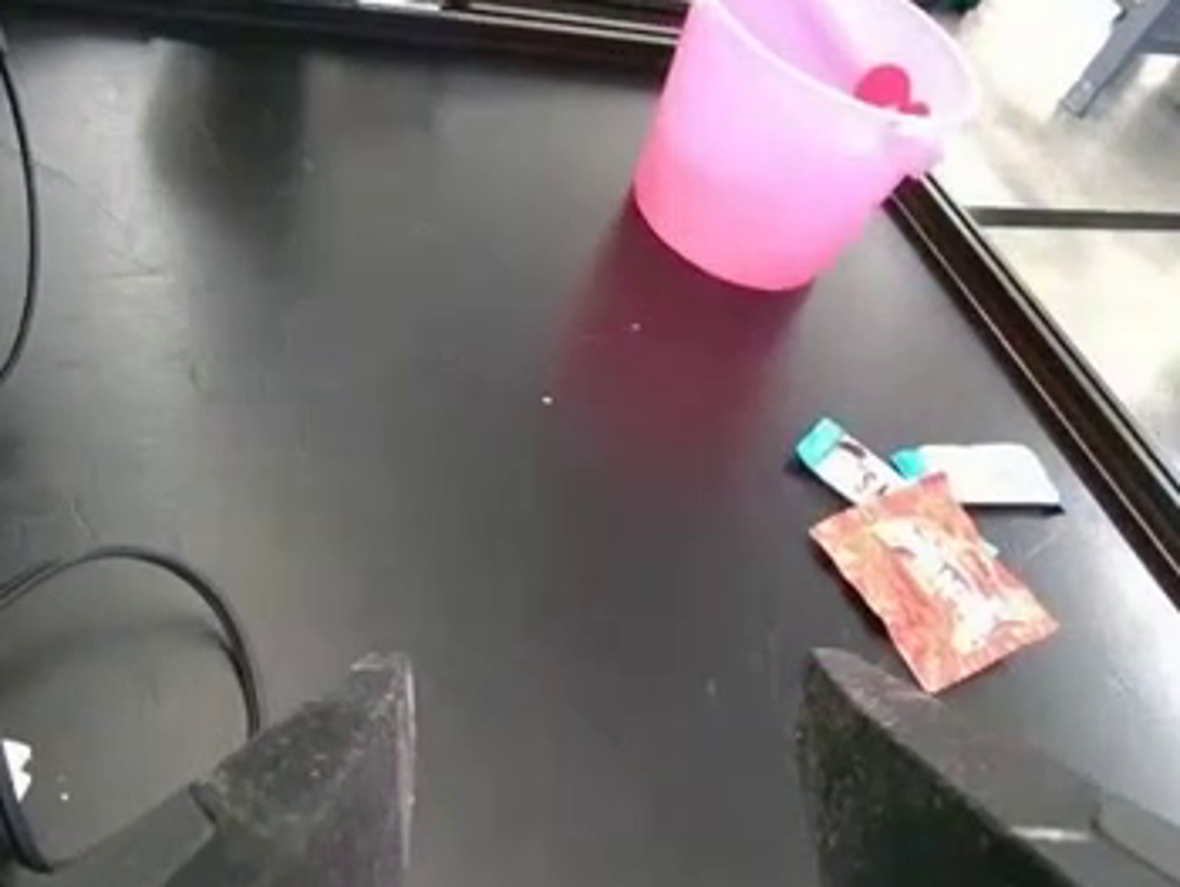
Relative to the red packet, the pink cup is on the left in the image.
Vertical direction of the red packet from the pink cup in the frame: down
